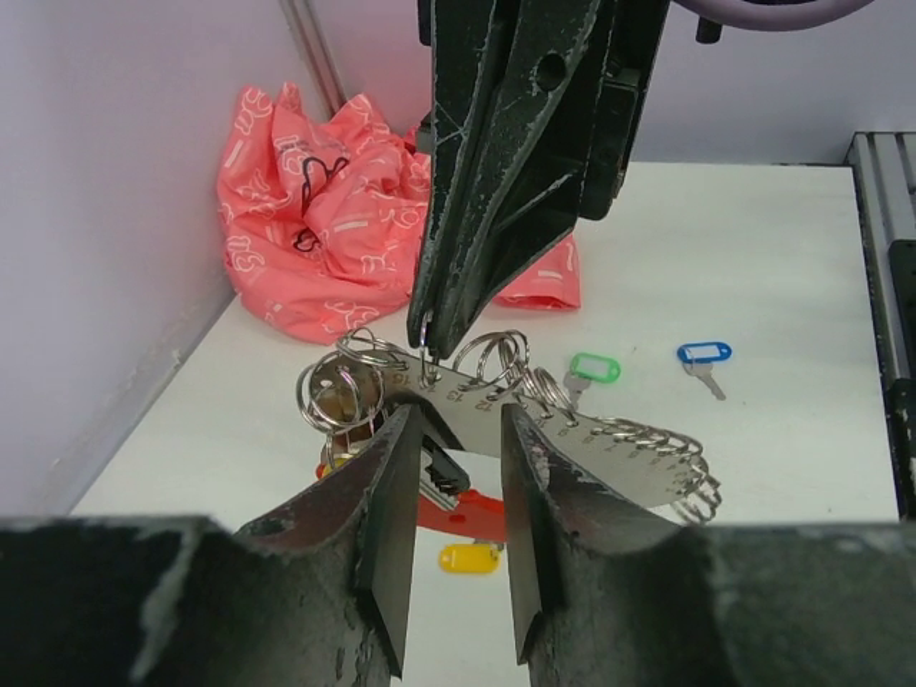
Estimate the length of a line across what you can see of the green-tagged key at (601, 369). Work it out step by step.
True size ≈ 4.7 cm
Endpoints: (571, 362), (619, 374)
Size in pixels = √((619 - 571)² + (374 - 362)²) = 49 px
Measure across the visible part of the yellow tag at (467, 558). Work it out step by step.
True size ≈ 4.7 cm
Endpoints: (440, 558), (498, 558)
Size in pixels = 498 - 440 = 58 px
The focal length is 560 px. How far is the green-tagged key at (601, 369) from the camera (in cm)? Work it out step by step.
Distance from the camera = focal length · true size / size in pixels = 560 · 4.7 / 49 = 53.7 cm
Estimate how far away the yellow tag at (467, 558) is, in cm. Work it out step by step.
Distance from the camera = focal length · true size / size in pixels = 560 · 4.7 / 58 = 45.4 cm
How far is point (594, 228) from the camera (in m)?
0.67
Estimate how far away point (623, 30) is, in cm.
16.6
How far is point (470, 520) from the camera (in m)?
0.20
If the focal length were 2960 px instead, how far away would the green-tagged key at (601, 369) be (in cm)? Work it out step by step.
Distance from the camera = focal length · true size / size in pixels = 2960 · 4.7 / 49 = 283.9 cm
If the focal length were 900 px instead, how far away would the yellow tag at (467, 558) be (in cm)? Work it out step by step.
Distance from the camera = focal length · true size / size in pixels = 900 · 4.7 / 58 = 72.9 cm
